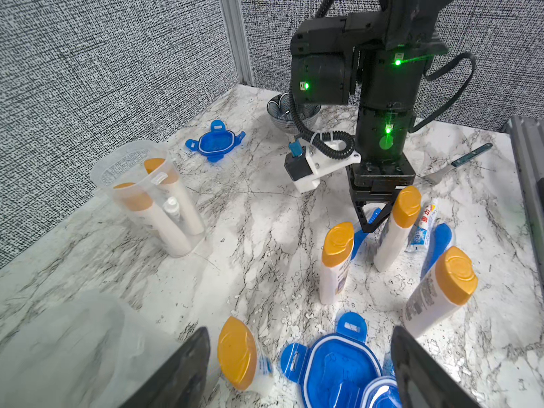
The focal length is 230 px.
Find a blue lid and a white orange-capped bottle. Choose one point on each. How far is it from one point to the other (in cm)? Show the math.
Blue lid: pixel (333, 369), depth ≈ 23.8 cm
White orange-capped bottle: pixel (247, 369), depth ≈ 14.8 cm
Offset across the image ≈ 9.3 cm
Depth offset = 23.8 − 14.8 = 9.0 cm
Distance = √(offset across the image² + depth offset²) = √(9.3² + 9.0²) = 12.9 cm
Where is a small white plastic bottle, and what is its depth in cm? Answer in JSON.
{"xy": [406, 210], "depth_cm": 21.9}
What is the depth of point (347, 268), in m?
0.231
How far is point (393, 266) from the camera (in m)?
0.308
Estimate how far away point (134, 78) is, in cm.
45.4
